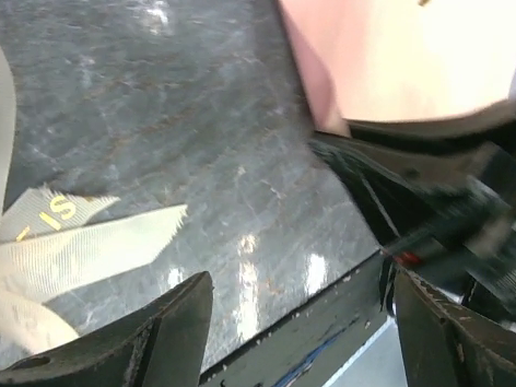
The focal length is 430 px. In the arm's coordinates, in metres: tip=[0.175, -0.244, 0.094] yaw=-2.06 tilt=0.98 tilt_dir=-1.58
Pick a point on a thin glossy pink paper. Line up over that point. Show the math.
Thin glossy pink paper: at (382, 58)
Where the gripper would land: (153, 218)
Error right in the image ≈ 0.200 m
Error up in the image ≈ 0.051 m
Image right, in the arm's axes = (cos(yaw), sin(yaw)) = (cos(-2.06), sin(-2.06)) = (-0.470, -0.883)
Image up, in the arm's axes = (-sin(yaw), cos(yaw)) = (0.883, -0.470)
Move = error right × image right + error up × image up = 0.200 × (-0.470, -0.883) + 0.051 × (0.883, -0.470) = (-0.049, -0.201) m
New position = tip + move = (0.175, -0.244) + (-0.049, -0.201) = (0.126, -0.445) m
Distance to move = √((-0.049)² + (-0.201)²) = 0.207 m
Lined up before moving (within 0.02 m)? 0.207 ≥ 0.02, so no
